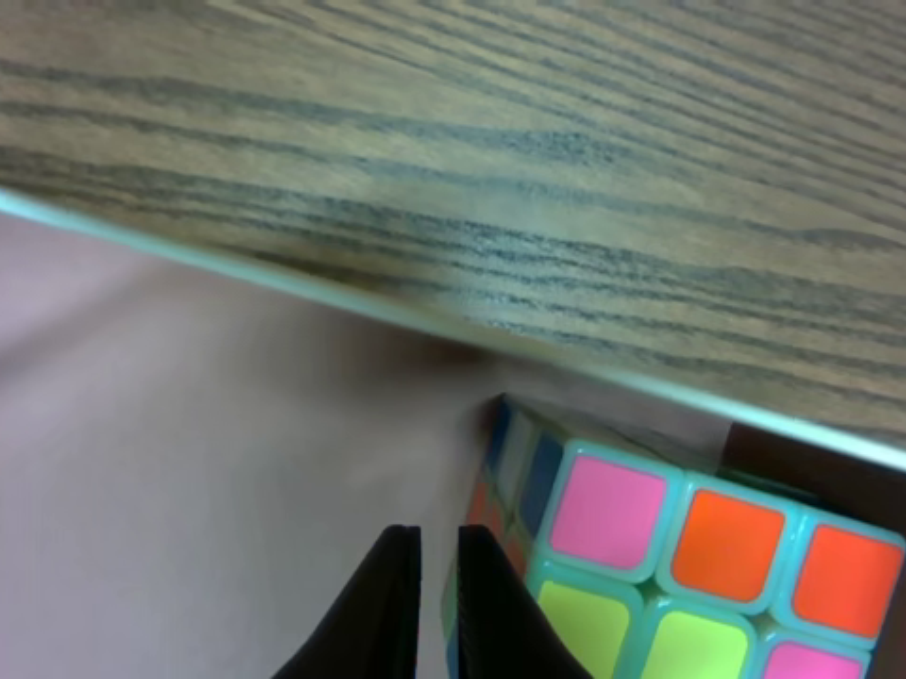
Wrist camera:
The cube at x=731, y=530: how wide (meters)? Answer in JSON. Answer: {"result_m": 0.019}
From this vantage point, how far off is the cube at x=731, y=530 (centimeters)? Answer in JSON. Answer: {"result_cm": 9.2}
